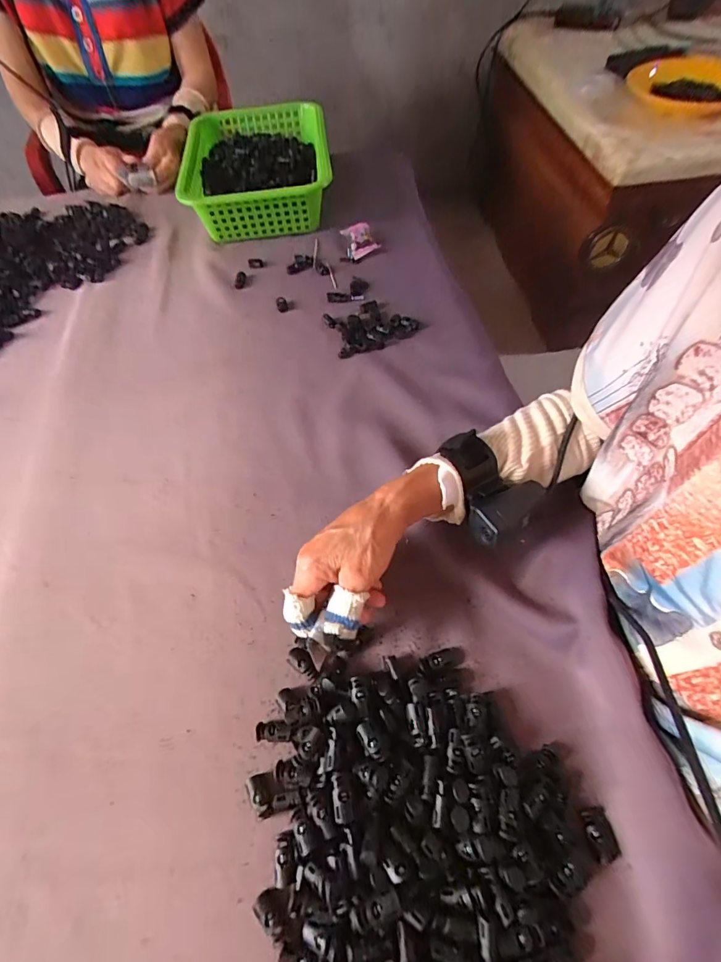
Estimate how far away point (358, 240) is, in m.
0.62
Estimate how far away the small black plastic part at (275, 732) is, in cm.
32.7
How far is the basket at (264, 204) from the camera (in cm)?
68.7
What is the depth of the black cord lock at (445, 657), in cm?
34.5
